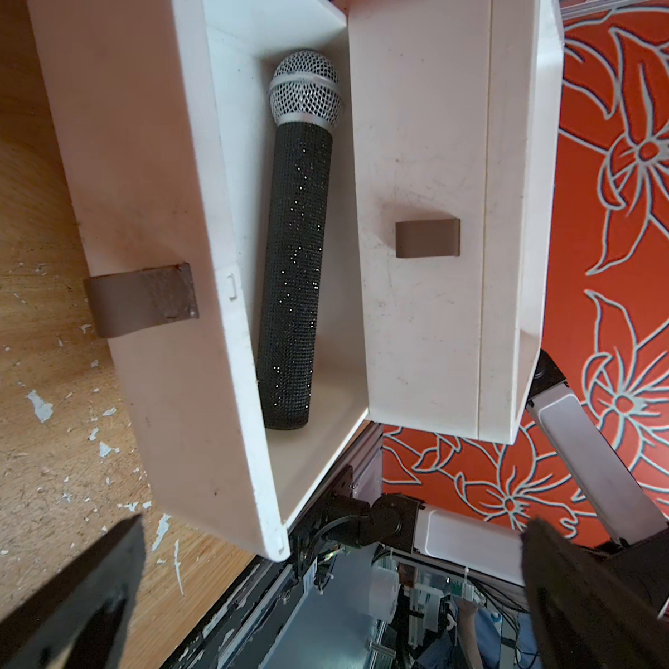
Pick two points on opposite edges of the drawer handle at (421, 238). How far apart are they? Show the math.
True size ≈ 3.6 cm
Opposite edges: (396, 239), (459, 237)
Apparent size = √((459 − 396)² + (239 − 237)²) = 63 px
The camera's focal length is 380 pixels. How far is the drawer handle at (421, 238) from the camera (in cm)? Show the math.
Distance from the camera = focal length × true size ÷ apparent size = 380 × 3.6 ÷ 63 = 21.7 cm
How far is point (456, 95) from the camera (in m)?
0.200
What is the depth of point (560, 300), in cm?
68.8
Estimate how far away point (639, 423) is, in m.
0.660
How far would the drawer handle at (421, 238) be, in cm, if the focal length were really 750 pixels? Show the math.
Distance from the camera = focal length × true size ÷ apparent size = 750 × 3.6 ÷ 63 = 42.9 cm
